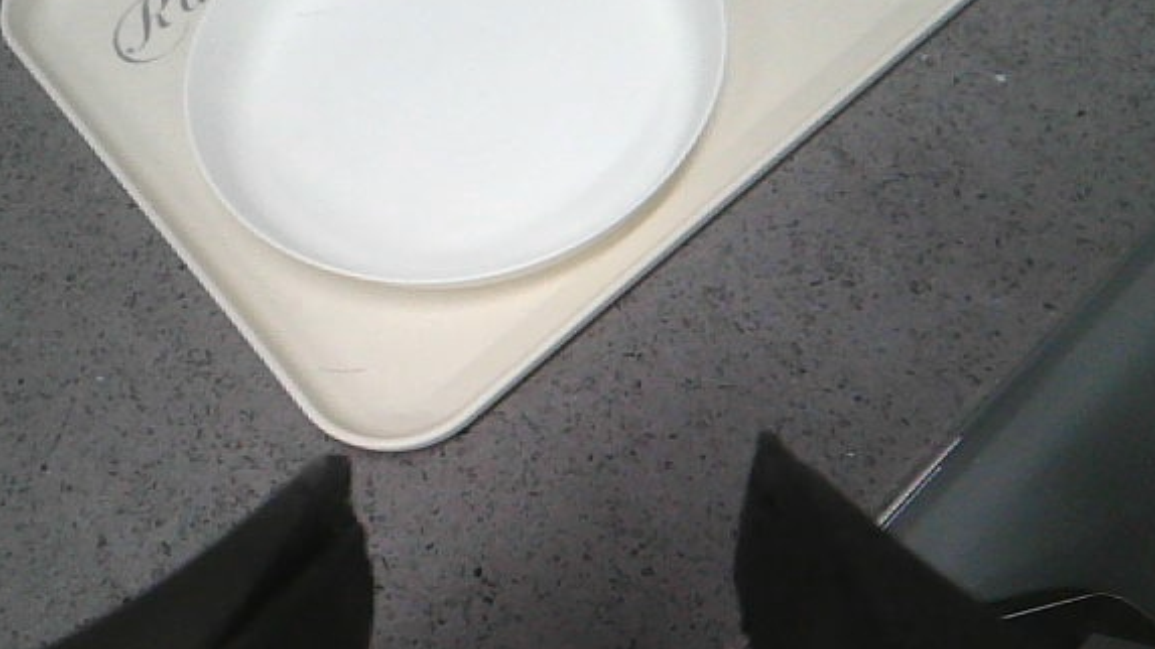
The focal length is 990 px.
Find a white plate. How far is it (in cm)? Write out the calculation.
Position in the image: (460, 63)
Endpoints: (188, 73), (720, 73)
Apparent span = 720 - 188 = 532 px
Actual span ≈ 18.2 cm
Depth = focal length * actual span / apparent span = 990 * 18.2 / 532 = 33.9 cm
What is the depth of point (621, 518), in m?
0.276
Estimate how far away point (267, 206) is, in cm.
32.7
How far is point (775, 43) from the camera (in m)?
0.343
